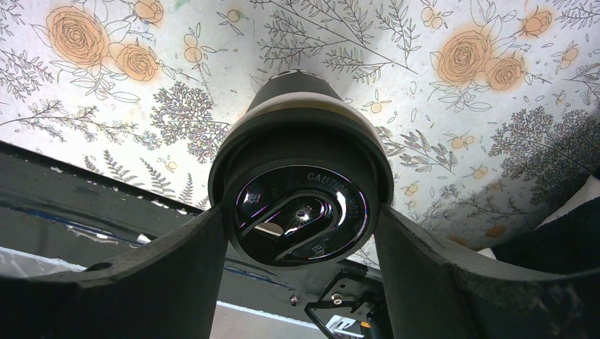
How far off is the point at x=303, y=234 from whoever took this picture in cm? Digits only. Answer: 14.3
Tell me if the point at x=17, y=208 is farther away than the black lid near x=301, y=204. Answer: yes
Distance of the point at x=32, y=56 from the lens in cm? Digits only. Answer: 22.3
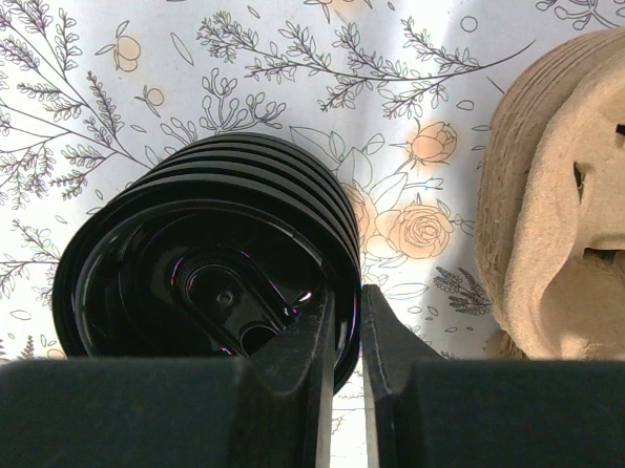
How far off is the point at x=464, y=9 from whoever took this picture in cm? Digits only. Answer: 16.5
Distance of the point at x=154, y=70 from the lens in cm? Digits only. Answer: 18.8
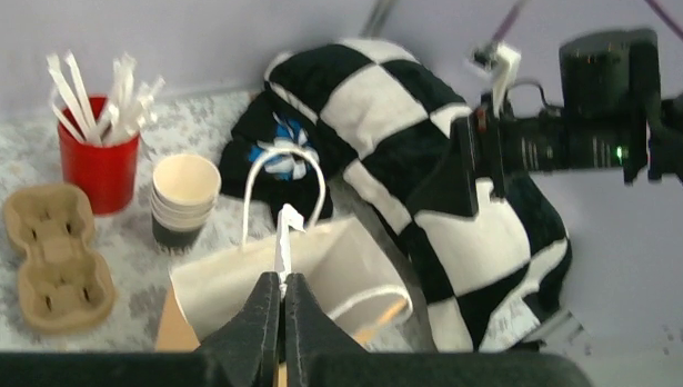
How far off is the point at x=565, y=244 from whoever took this picture in cm? Digits only. Answer: 89.0
Distance of the point at x=14, y=28 from the lens in cm? Digits only. Answer: 65.5
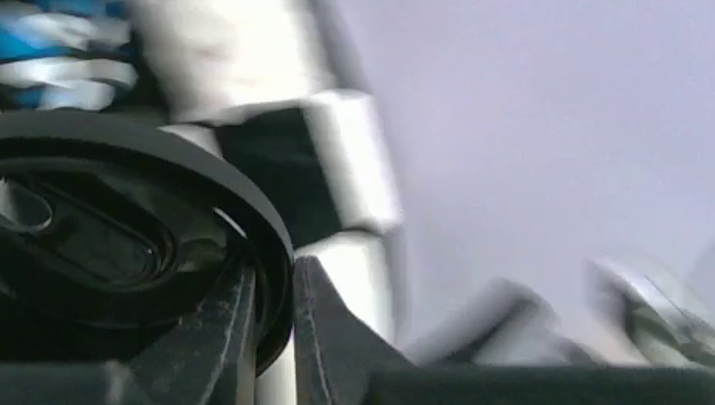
How far off is the black lid near x=79, y=234 from whoever took this picture in cm? Digits only. Answer: 14.6
Distance of the point at x=545, y=206 from the lens in cm? Digits only. Answer: 84.8
